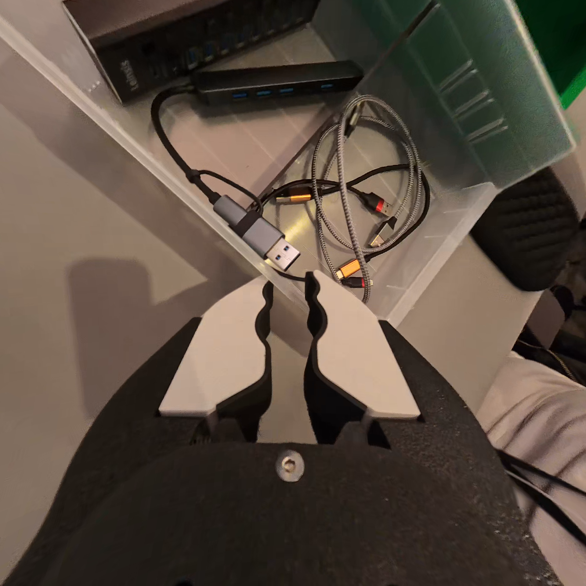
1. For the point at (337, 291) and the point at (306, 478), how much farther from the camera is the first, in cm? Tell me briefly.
About 6.4 centimeters further away.
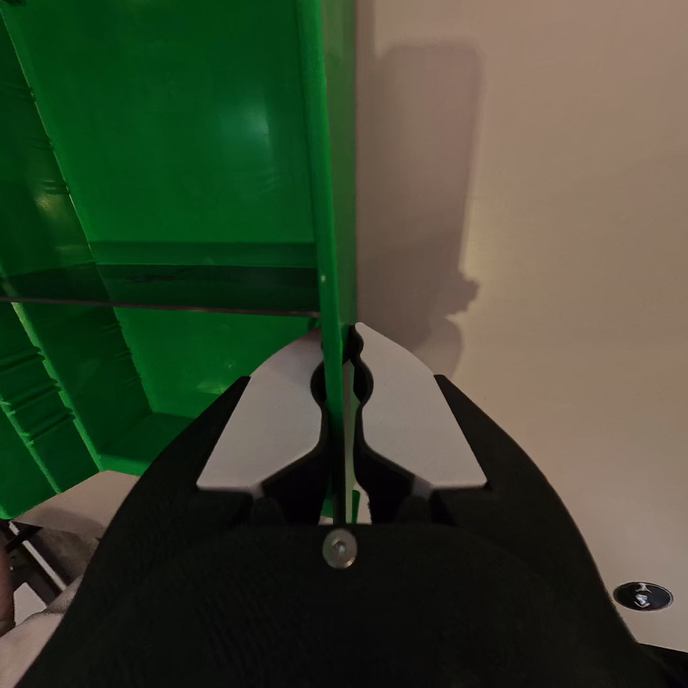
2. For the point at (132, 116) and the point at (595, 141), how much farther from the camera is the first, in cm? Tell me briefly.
About 3.4 centimeters further away.
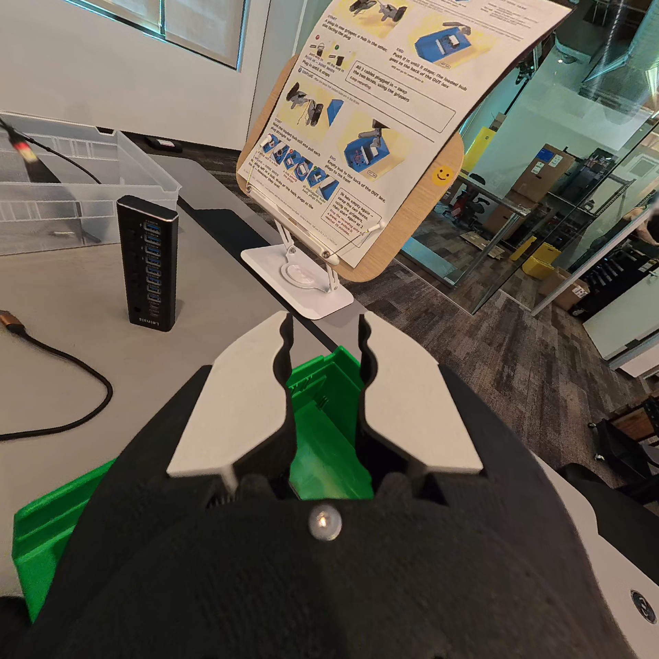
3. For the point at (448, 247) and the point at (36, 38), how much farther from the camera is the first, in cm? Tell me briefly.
About 229.3 centimeters further away.
